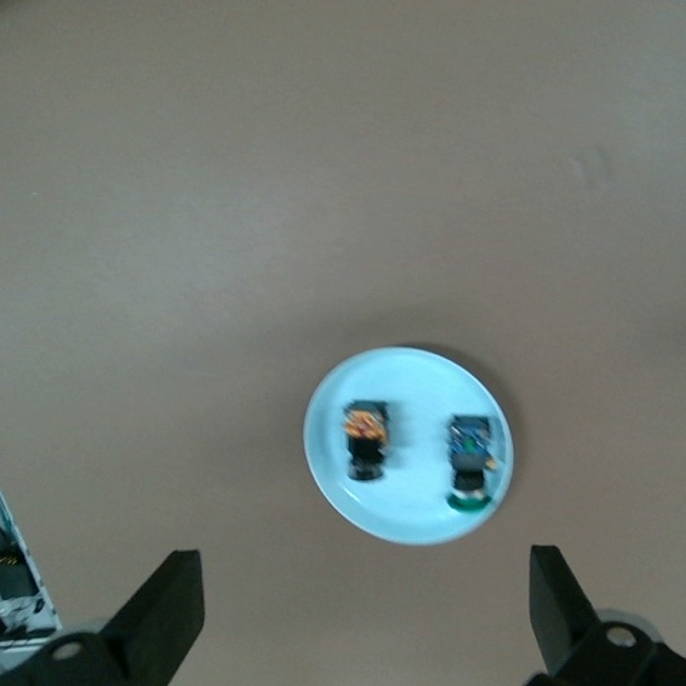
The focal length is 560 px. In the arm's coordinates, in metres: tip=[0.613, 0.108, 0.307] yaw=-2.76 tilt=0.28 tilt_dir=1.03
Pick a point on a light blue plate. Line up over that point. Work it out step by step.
Light blue plate: at (402, 508)
Where the gripper would land: (476, 328)
Offset right in the picture ≈ -0.066 m
Offset up in the picture ≈ -0.171 m
Picture right, in the arm's axes = (cos(yaw), sin(yaw)) = (cos(-2.76), sin(-2.76)) = (-0.928, -0.372)
Picture up, in the arm's axes = (-sin(yaw), cos(yaw)) = (0.372, -0.928)
Move = offset right * picture right + offset up * picture up = -0.066 * (-0.928, -0.372) + (-0.171) * (0.372, -0.928) = (-0.002, 0.183) m
Goal = tip + move = (0.613, 0.108) + (-0.002, 0.183) = (0.611, 0.291) m
Distance to move = sqrt((-0.002)^2 + 0.183^2) = 0.183 m
Lined up already (within 0.02 m)? 0.183 >= 0.02, so no
